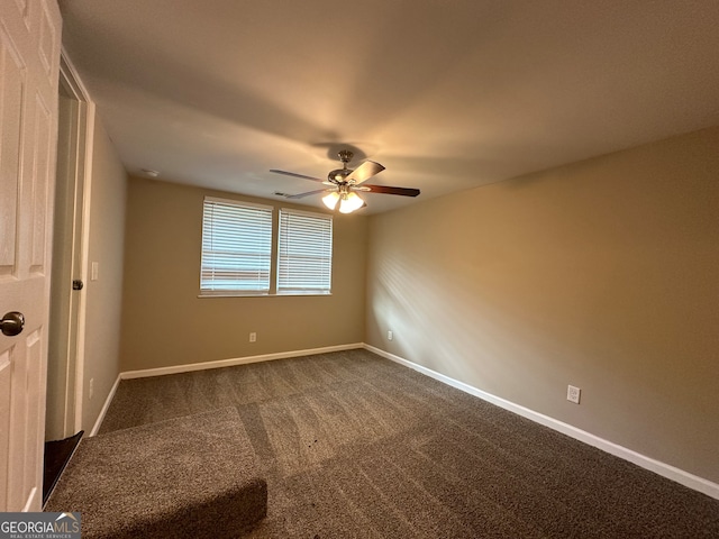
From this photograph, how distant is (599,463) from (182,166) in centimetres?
423

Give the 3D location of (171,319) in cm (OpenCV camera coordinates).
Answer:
(-222, 59, 346)

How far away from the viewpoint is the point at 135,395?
285cm

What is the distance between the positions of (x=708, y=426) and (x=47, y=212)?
3.59 meters

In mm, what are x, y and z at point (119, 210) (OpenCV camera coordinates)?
(-2254, -554, 2758)

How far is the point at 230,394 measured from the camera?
2975 mm

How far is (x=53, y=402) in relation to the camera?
167cm

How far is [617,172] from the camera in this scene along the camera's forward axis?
221 centimetres

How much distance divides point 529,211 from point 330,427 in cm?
262

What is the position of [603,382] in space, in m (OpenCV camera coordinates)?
(1.88, 0.87, 2.26)

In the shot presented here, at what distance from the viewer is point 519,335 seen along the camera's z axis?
2.80 metres

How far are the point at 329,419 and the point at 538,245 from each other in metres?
2.43

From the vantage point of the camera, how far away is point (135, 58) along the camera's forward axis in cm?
142

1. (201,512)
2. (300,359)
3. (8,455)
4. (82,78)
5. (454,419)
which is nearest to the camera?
(8,455)

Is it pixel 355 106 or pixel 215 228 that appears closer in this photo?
pixel 355 106

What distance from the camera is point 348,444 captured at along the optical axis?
7.22 ft

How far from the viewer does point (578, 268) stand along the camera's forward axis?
95.2 inches

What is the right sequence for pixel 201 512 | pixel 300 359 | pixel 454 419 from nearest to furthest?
pixel 201 512 < pixel 454 419 < pixel 300 359

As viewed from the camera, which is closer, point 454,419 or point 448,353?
point 454,419

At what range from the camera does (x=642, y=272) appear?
82.3 inches

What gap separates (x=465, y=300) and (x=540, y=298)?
2.60 ft

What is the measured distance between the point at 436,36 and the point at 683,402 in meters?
2.66
